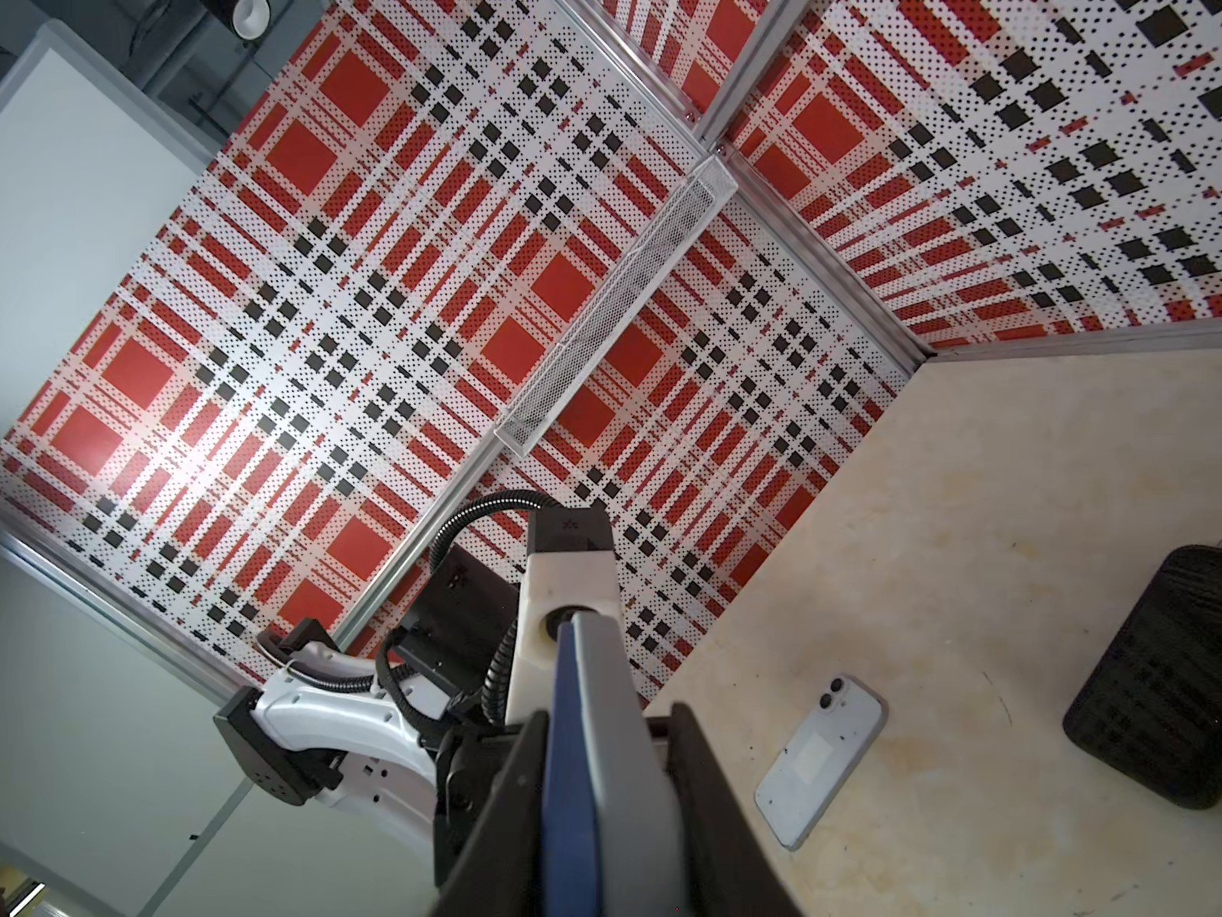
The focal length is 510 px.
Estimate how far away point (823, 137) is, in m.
0.612
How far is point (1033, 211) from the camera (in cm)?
51.3
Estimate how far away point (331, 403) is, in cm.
74.6
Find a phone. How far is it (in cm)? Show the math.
Pixel: (845, 720)
Edges: (769, 827), (866, 687)
Size in the image = √((866 - 769)² + (827 - 687)²) = 170 px
Actual size ≈ 14.9 cm
Distance = focal length · actual size / size in the image = 510 · 14.9 / 170 = 44.7 cm
